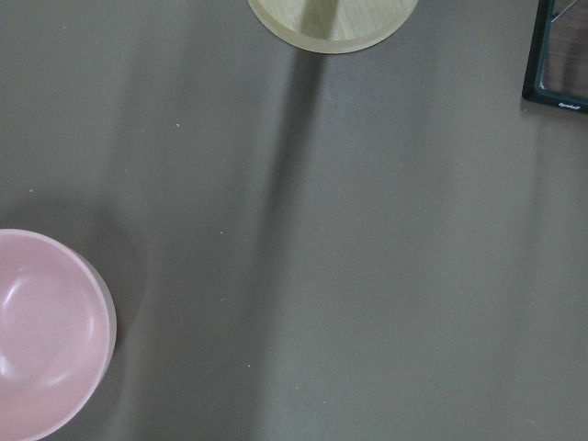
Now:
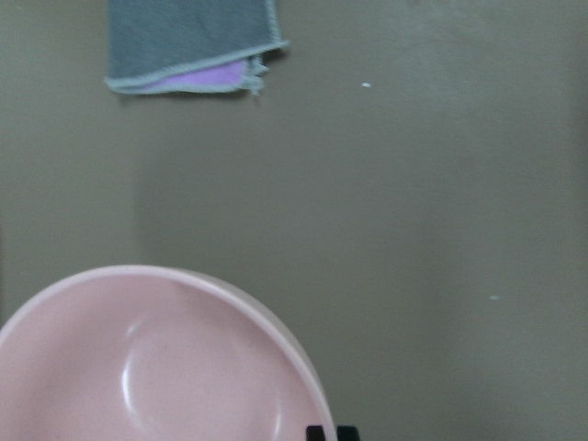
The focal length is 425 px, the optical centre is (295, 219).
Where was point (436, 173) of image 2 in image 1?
[20, 87]
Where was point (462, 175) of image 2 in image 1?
[37, 94]
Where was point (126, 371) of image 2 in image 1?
out of view
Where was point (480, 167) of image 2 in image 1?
[51, 91]
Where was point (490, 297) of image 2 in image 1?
[29, 190]
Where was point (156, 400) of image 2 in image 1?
out of view
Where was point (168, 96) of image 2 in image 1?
out of view
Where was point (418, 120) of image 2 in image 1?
[19, 45]
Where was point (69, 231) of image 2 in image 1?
out of view
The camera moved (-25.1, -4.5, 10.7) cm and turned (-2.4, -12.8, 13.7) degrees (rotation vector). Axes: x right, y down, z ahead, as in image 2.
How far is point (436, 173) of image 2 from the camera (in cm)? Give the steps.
Same point in image 1: (20, 87)
Lens distortion: small
Corrected for the turn = (20, 87) rotated by (2.4, 12.8, -13.7) degrees = (115, 135)
Shift in x = 115 − 436 = -321 px
Pixels from centre = 115 − 295 = -180 px
Depth = (focal length × move right − pixels from centre × move ahead) / shift = (425 × (-25.1) − (-180) × 10.7) / (-321) = (-10667.5 − (-1926)) / (-321) = -8741.5 / (-321) = 27.2 cm
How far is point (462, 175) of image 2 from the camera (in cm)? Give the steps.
Same point in image 1: (37, 94)
Lens distortion: small
Corrected for the turn = (37, 94) rotated by (2.4, 12.8, -13.7) degrees = (129, 137)
Shift in x = 129 − 462 = -333 px
Pixels from centre = 129 − 295 = -166 px
Depth = (focal length × move right − pixels from centre × move ahead) / shift = (425 × (-25.1) − (-166) × 10.7) / (-333) = (-10667.5 − (-1776.2)) / (-333) = -8891.3 / (-333) = 26.7 cm
